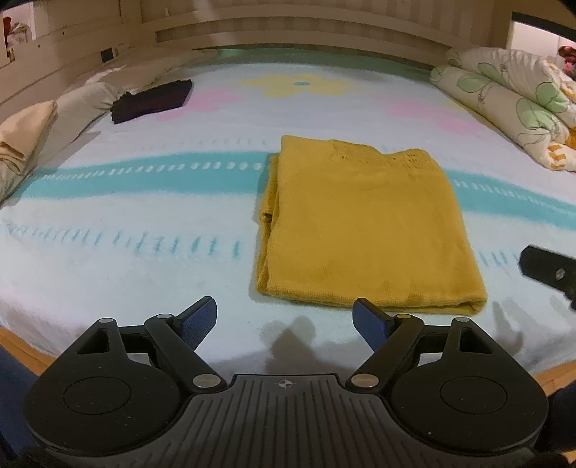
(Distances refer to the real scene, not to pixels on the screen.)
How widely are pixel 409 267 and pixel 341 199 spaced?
0.275 feet

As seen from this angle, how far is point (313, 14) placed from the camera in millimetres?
861

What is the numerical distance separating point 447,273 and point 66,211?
1.402 feet

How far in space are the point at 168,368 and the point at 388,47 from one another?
1385 mm

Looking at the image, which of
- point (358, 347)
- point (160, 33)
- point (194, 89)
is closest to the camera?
point (358, 347)

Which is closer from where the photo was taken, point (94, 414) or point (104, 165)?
point (94, 414)

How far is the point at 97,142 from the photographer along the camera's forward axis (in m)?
0.421

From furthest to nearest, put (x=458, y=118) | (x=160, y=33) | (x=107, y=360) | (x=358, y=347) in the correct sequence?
1. (x=160, y=33)
2. (x=458, y=118)
3. (x=358, y=347)
4. (x=107, y=360)

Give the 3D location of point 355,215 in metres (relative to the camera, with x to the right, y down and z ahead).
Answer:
(0.058, -0.023, 0.219)

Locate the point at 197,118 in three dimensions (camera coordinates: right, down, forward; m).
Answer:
(-0.167, -0.238, 0.456)

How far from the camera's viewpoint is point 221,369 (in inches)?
6.05

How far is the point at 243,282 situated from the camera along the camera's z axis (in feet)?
0.659

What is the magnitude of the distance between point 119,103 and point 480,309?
804 millimetres

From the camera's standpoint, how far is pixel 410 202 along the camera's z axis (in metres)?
0.228

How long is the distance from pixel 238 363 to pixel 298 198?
0.138 metres

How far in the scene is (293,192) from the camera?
227mm

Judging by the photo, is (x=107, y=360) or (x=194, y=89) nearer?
(x=107, y=360)

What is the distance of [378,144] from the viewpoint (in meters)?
0.379

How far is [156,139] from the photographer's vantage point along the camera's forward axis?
0.397m

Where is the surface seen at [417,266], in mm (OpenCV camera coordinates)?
(100, 18, 187)

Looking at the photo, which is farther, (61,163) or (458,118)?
(458,118)

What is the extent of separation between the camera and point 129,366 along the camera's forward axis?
0.060 metres

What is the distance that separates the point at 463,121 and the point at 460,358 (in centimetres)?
69.0
